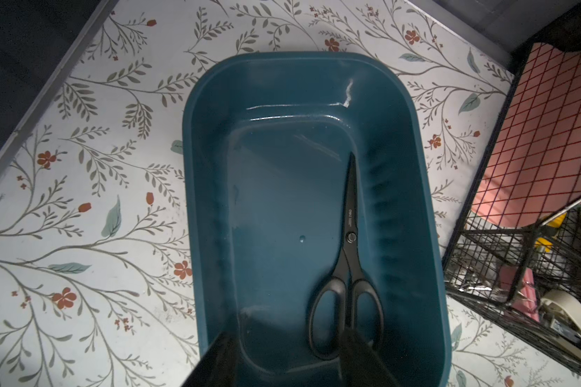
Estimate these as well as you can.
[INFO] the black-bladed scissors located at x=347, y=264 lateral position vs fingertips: Right 5.8 cm
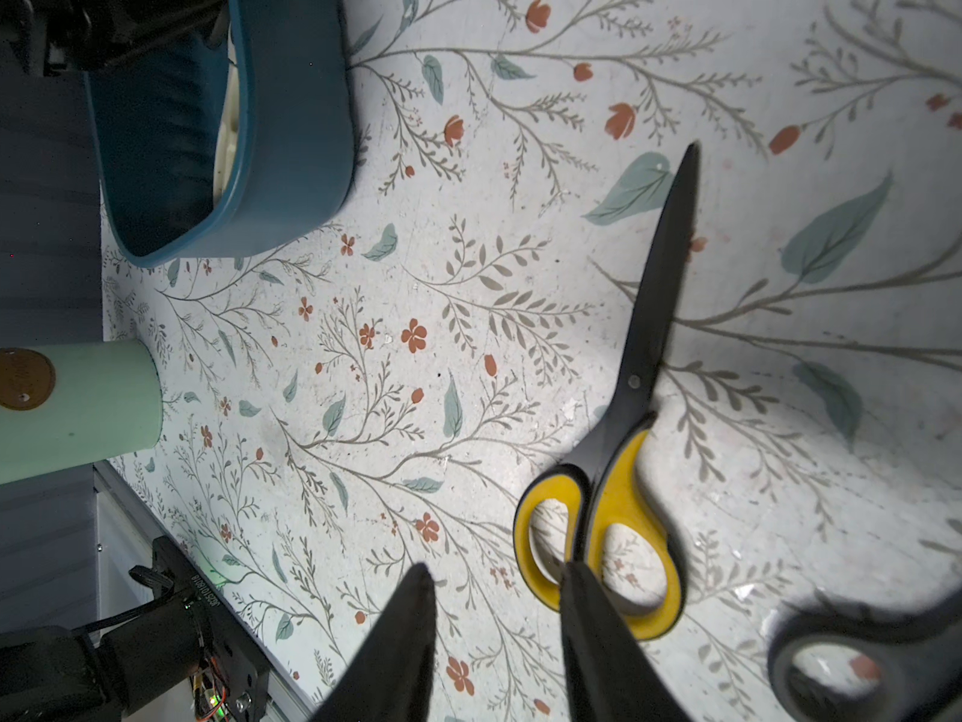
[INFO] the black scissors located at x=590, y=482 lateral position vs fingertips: Right 3.4 cm
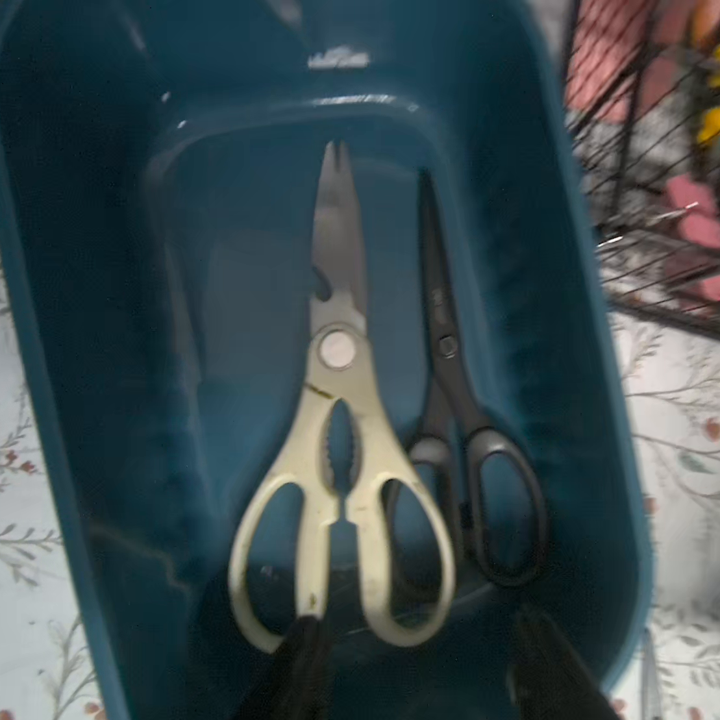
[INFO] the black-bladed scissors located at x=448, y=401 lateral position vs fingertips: Right 1.5 cm
